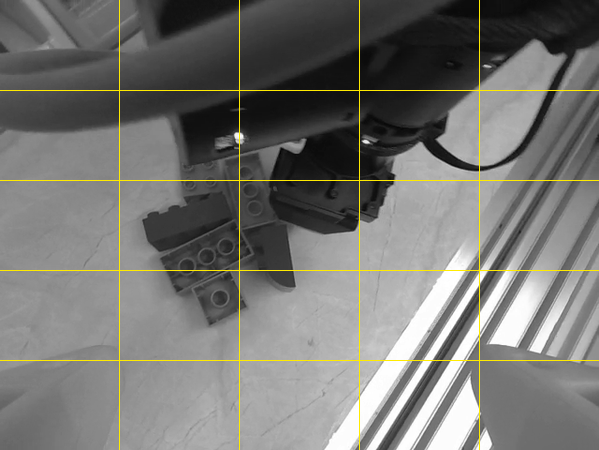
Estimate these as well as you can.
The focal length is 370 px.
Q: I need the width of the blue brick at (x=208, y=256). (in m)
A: approx. 0.030 m
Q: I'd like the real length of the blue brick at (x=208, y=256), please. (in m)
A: approx. 0.064 m
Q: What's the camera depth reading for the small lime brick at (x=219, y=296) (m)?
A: approx. 0.269 m
